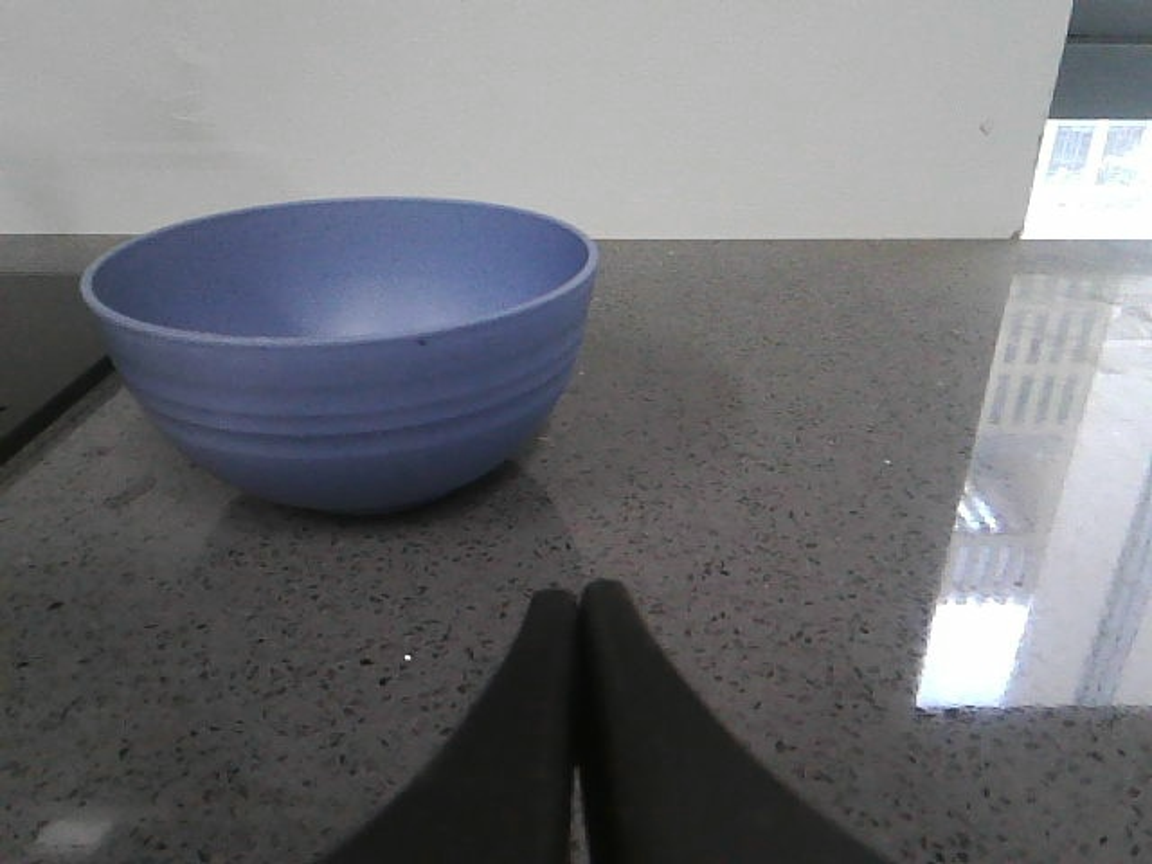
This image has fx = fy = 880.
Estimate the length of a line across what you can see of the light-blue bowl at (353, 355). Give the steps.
True size ~ 12.2 cm
Opposite edges: (110, 355), (575, 355)
Size in the image = 575 - 110 = 465 px
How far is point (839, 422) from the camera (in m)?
0.33
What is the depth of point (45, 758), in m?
0.19
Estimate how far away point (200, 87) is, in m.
0.53
